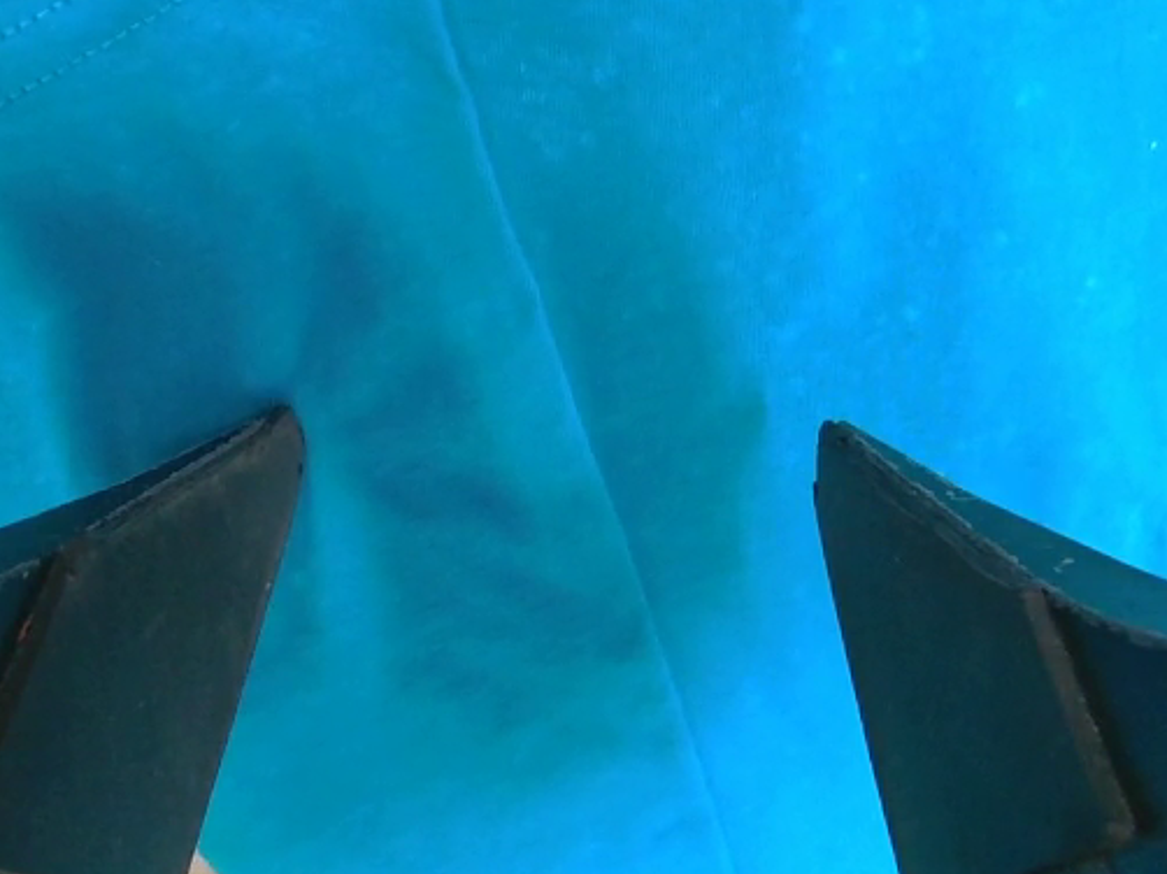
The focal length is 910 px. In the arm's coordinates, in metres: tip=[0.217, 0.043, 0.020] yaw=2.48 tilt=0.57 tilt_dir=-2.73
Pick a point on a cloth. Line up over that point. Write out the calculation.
Cloth: pixel (577, 131)
Going straight down, the gripper lands at: (536, 410)
Offset right in the picture ≈ 0.007 m
Offset up in the picture ≈ 0.048 m
Picture right, in the arm's axes = (cos(yaw), sin(yaw)) = (cos(2.48), sin(2.48)) = (-0.789, 0.614)
Picture up, in the arm's axes = (-sin(yaw), cos(yaw)) = (-0.614, -0.789)
Move = offset right × picture right + offset up × picture up = 0.007 × (-0.789, 0.614) + 0.048 × (-0.614, -0.789) = (-0.035, -0.034) m
Target = tip + move = (0.217, 0.043) + (-0.035, -0.034) = (0.182, 0.009) m
Distance to move = √((-0.035)² + (-0.034)²) = 0.049 m
Lined up to begin with (within 0.02 m)? 0.049 ≥ 0.02, so no
